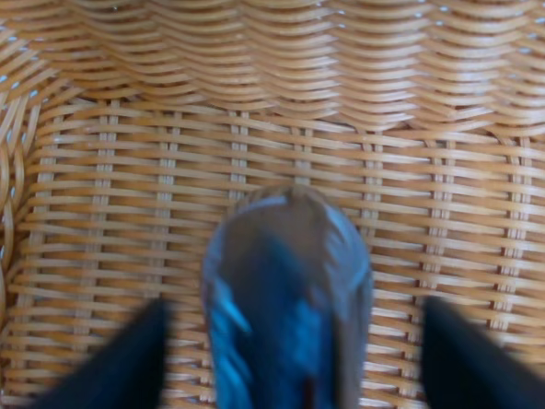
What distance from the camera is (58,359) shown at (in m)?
0.195

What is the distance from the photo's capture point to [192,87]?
18.1 centimetres

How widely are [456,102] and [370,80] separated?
0.087 feet

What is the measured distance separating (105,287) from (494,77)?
0.457 feet

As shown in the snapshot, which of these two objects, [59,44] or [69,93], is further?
[69,93]

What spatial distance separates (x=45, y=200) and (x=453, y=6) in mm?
145

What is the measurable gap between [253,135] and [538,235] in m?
0.095

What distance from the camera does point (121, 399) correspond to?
0.280 feet

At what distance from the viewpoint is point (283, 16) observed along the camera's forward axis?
0.451 ft

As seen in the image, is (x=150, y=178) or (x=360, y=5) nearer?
(x=360, y=5)

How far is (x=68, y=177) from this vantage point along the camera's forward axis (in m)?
0.198

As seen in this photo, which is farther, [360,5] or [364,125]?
[364,125]

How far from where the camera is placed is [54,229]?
0.197m

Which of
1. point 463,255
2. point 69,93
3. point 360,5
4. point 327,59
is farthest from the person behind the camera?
point 69,93

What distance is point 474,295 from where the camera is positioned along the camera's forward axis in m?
0.175

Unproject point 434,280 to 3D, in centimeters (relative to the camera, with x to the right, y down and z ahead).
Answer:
(5.1, 2.4, 17.7)

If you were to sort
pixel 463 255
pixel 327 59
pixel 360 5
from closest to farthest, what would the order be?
pixel 360 5 → pixel 327 59 → pixel 463 255

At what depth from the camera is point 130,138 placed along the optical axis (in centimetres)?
19.5

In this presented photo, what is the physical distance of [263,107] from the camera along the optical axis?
0.599ft

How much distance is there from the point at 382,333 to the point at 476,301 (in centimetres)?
3.1

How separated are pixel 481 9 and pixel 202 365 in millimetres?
136

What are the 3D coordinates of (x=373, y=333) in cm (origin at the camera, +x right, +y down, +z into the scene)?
(3.2, 4.1, 18.0)

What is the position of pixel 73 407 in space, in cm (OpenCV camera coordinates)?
(-2.8, 2.8, 7.9)
